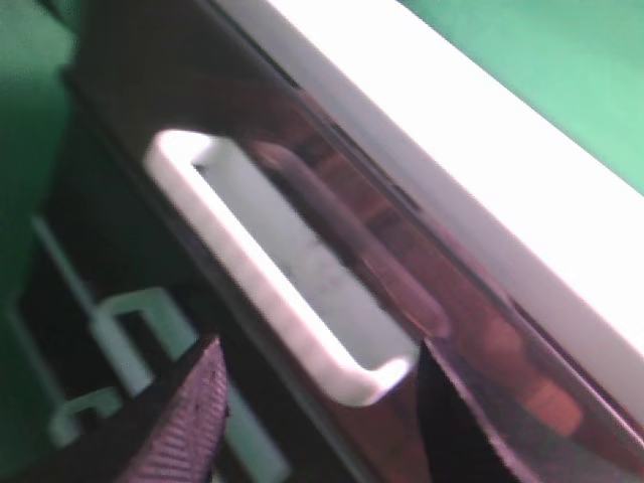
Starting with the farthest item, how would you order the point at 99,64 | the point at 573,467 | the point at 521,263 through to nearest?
1. the point at 99,64
2. the point at 521,263
3. the point at 573,467

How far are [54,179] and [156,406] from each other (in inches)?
9.17

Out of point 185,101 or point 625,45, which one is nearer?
point 185,101

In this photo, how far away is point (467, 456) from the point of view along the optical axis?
0.09 meters

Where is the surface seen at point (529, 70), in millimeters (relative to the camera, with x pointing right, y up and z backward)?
(140, 103, -338)

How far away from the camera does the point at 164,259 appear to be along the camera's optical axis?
8.75 inches

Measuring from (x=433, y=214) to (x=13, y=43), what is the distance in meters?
0.64

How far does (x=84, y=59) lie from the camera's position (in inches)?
9.39

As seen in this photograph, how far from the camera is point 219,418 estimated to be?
0.361 feet

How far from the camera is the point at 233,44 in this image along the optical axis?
0.613ft

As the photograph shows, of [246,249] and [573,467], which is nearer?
[573,467]

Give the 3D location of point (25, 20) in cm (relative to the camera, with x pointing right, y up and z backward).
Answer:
(-39.6, 26.9, -66.0)

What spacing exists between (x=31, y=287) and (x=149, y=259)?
12.8cm

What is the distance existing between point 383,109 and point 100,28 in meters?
0.15

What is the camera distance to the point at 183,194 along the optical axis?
0.16 metres

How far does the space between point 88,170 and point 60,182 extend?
3.1 cm

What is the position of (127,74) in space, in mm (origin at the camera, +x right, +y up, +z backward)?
(-87, 66, -221)

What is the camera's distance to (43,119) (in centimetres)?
52.8

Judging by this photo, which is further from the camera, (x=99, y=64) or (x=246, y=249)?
(x=99, y=64)

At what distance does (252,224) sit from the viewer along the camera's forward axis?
7.23 inches

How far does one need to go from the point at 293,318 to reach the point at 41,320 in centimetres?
22.9

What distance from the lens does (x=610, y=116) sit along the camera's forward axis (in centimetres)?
31.8

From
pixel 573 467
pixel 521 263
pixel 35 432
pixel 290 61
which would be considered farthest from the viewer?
pixel 35 432
